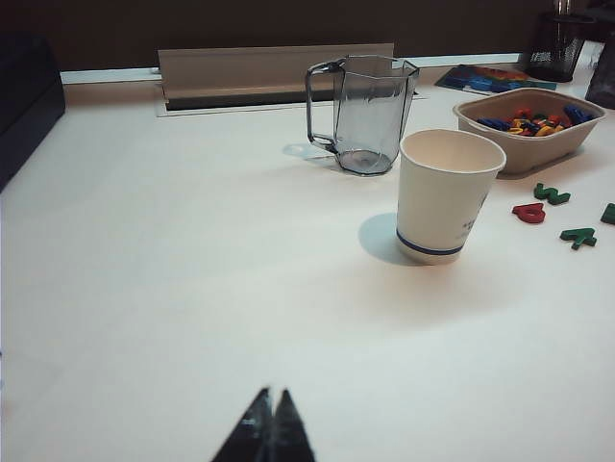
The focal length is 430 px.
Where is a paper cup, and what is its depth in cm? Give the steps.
Pixel: (428, 223)
Edges: (448, 262), (453, 131)
Size in pixels = √((453 - 448)² + (262 - 131)²) = 131 px
True size ≈ 10.1 cm
Distance = focal length × true size / size in pixels = 430 × 10.1 / 131 = 33.2 cm
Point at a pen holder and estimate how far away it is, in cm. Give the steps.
Pixel: (552, 57)
Edges: (535, 36), (579, 54)
Size in pixels = √((579 - 535)² + (54 - 36)²) = 48 px
True size ≈ 8.1 cm
Distance = focal length × true size / size in pixels = 430 × 8.1 / 48 = 72.6 cm
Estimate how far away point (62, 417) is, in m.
0.224
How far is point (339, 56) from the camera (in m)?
0.694
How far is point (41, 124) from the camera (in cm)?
47.9
